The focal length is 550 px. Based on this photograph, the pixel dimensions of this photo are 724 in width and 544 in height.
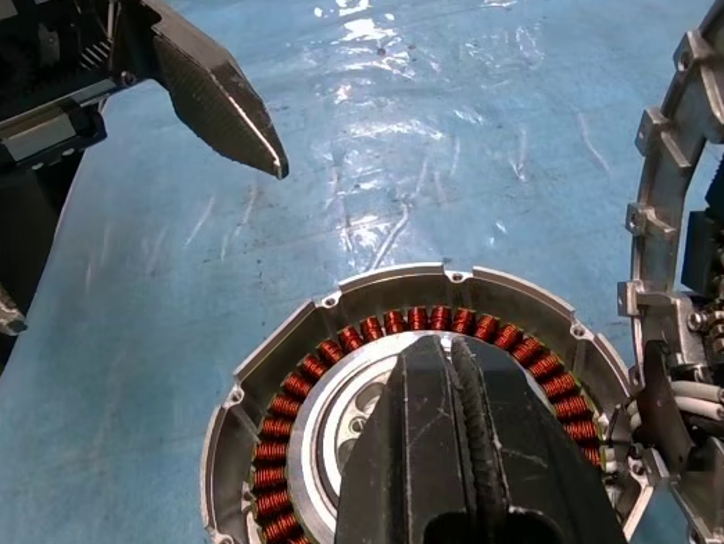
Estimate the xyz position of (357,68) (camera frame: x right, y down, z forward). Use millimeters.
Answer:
(-3, -113, 309)

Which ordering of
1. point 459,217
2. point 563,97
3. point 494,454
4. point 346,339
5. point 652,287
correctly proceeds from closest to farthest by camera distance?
point 494,454 < point 652,287 < point 346,339 < point 459,217 < point 563,97

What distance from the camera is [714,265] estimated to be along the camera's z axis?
9.1 cm

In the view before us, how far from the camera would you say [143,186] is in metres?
0.25

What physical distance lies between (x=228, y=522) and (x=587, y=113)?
0.23 m

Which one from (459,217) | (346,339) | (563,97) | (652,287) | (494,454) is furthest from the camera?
(563,97)

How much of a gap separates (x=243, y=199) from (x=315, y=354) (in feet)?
0.38

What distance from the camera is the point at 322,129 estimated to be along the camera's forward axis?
268 millimetres

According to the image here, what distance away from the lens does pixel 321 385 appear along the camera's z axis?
0.13 metres

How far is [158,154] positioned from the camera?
0.27 meters

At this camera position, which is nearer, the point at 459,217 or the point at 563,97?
the point at 459,217

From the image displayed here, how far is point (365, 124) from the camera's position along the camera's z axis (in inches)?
10.44

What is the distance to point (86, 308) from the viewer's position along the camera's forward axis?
0.20 metres

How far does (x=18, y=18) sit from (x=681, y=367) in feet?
0.55

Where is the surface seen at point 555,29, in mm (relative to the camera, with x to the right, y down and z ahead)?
(111, -138, 313)

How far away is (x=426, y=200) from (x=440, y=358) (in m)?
0.14

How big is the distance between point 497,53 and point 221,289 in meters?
0.20

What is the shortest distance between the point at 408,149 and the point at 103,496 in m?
0.18

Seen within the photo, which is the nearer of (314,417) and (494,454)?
(494,454)

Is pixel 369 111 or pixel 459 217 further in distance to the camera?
pixel 369 111

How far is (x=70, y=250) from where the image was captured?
22.8 centimetres

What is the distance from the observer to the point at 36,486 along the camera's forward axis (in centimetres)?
15.4

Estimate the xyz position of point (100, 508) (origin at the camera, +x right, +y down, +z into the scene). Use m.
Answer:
(-0.070, 0.063, 0.146)
